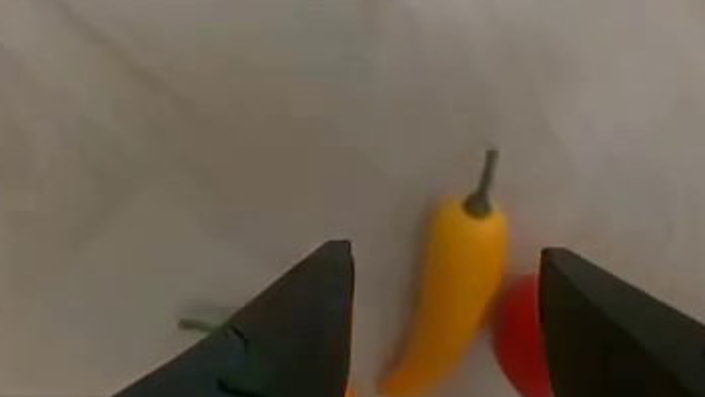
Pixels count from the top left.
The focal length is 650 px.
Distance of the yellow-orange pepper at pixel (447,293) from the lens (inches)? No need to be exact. 5 in
